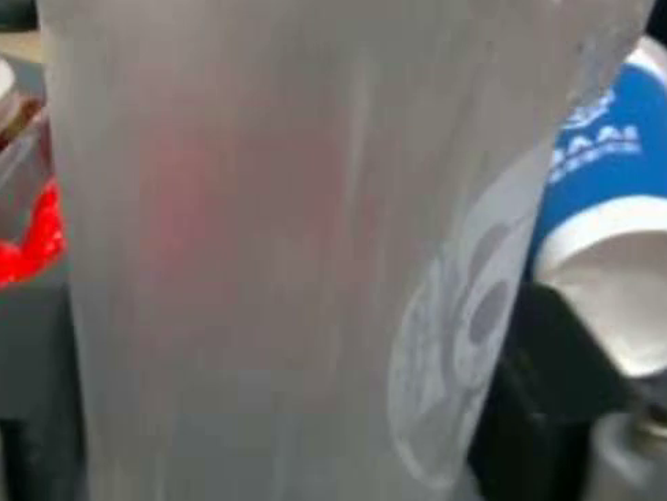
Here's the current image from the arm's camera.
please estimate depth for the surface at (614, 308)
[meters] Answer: The surface at (614, 308) is at a depth of 0.280 meters.
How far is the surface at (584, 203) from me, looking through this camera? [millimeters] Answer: Seen from the camera, the surface at (584, 203) lies at a depth of 281 millimeters.
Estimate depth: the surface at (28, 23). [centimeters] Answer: In this image, the depth of the surface at (28, 23) is roughly 64.4 centimeters.
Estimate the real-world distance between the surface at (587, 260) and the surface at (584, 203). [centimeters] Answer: From the surface at (587, 260) to the surface at (584, 203) it is 2.0 centimeters.
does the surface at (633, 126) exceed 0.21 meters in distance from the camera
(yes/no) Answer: yes
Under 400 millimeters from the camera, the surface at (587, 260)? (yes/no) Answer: yes
